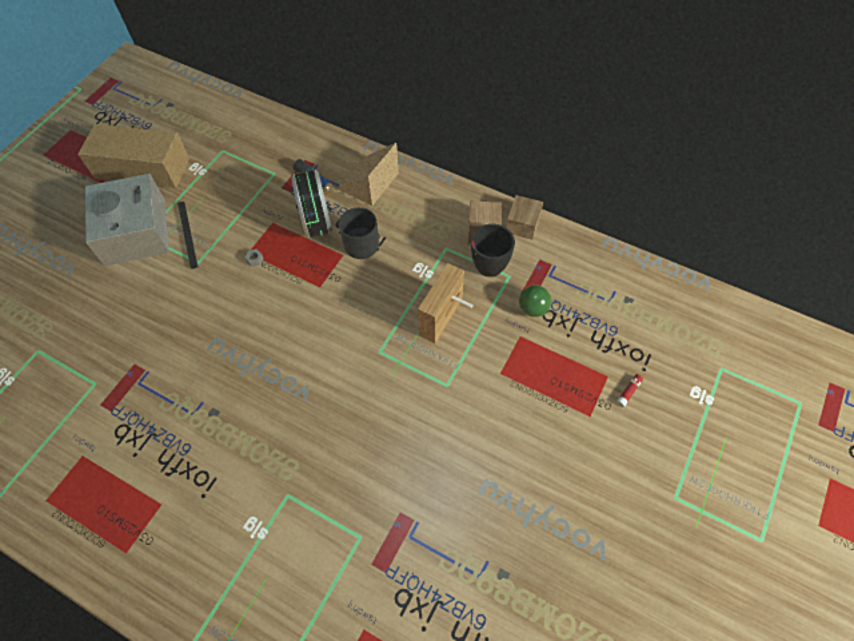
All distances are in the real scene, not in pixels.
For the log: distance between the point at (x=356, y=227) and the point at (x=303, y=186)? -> Around 10 centimetres.
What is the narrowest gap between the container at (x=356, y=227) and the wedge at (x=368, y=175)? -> Around 4 centimetres.
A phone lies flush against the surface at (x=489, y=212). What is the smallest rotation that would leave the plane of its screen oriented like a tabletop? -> Around 0°.
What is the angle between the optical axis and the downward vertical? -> Around 29°.
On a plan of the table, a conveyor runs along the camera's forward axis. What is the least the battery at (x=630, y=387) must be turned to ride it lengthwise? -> Around 40°.
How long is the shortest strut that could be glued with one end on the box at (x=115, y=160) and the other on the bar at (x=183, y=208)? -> Around 3 centimetres.
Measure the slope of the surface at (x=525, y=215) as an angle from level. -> Around 1°.
